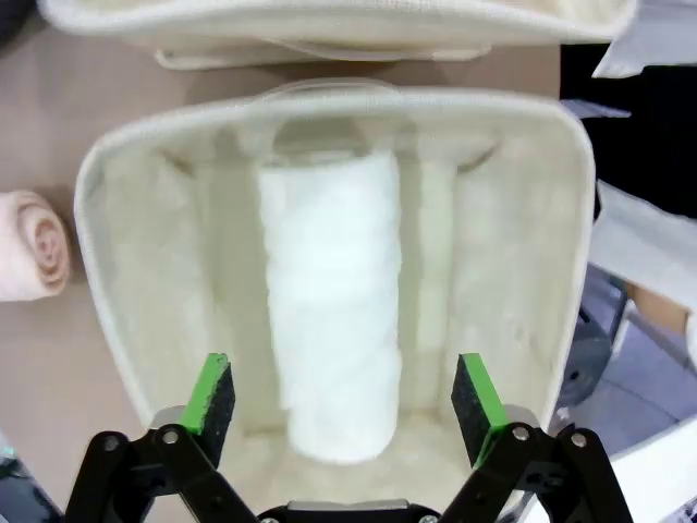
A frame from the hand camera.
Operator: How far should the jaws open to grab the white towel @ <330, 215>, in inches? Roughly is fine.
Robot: 3 inches.
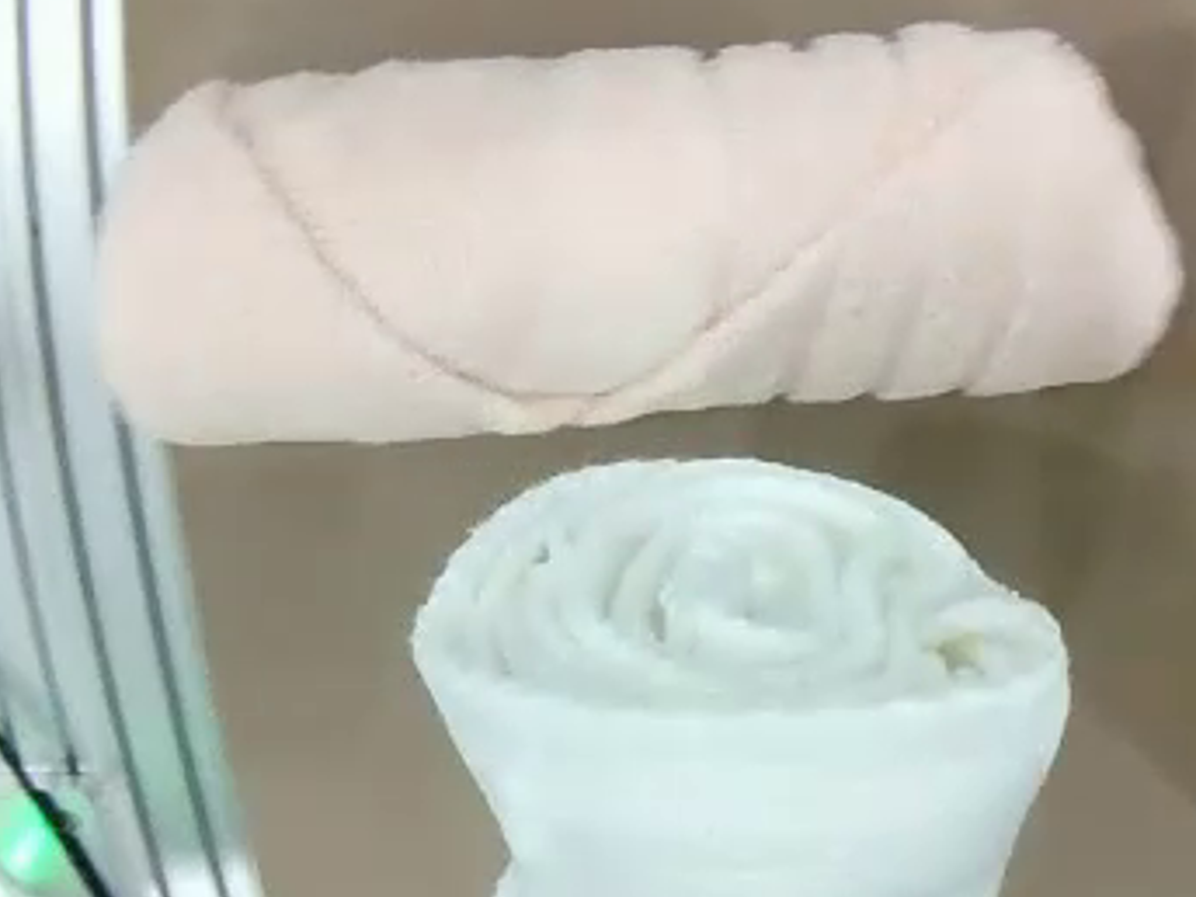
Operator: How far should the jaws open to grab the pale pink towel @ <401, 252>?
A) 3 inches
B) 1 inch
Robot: A) 3 inches
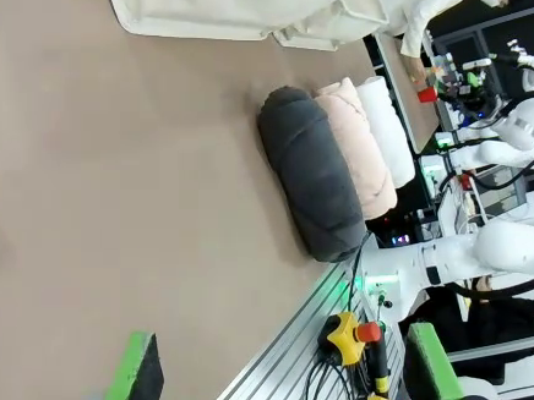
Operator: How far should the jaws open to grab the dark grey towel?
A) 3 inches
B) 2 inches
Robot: A) 3 inches
